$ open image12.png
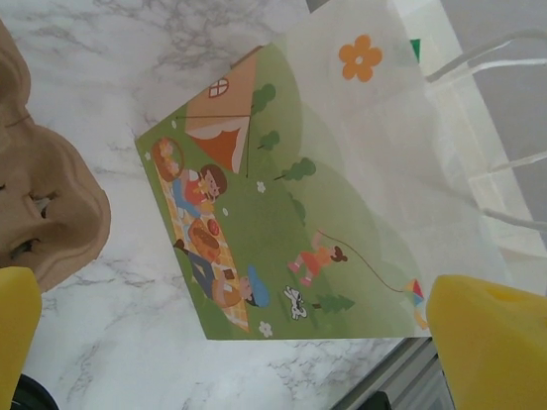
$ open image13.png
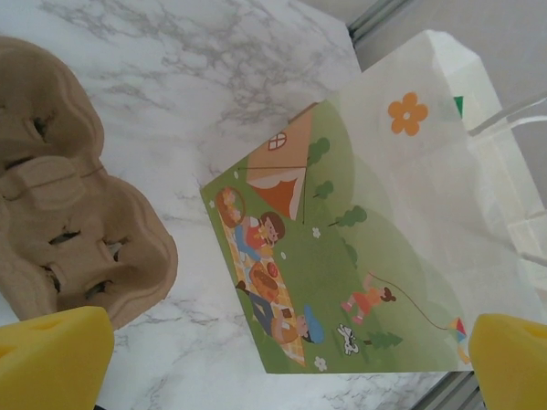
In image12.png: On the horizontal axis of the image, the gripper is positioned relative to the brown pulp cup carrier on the right.
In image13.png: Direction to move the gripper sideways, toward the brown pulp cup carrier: left.
